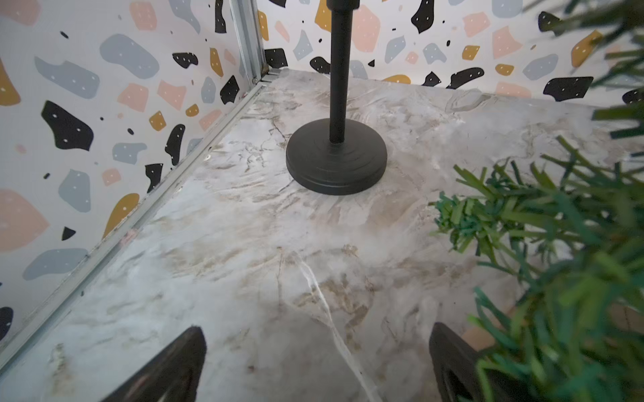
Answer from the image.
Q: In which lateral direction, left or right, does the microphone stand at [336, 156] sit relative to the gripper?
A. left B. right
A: B. right
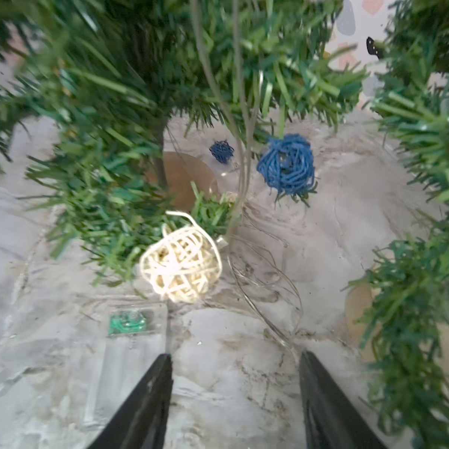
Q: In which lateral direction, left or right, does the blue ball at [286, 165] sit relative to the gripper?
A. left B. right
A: B. right
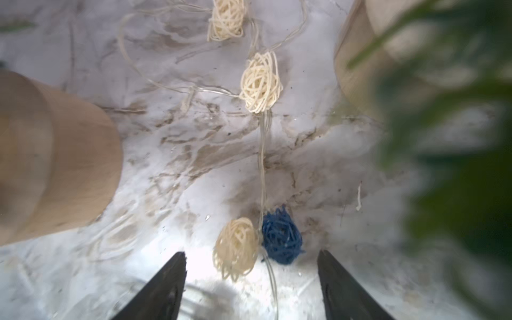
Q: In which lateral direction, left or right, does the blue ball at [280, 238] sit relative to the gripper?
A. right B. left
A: A. right
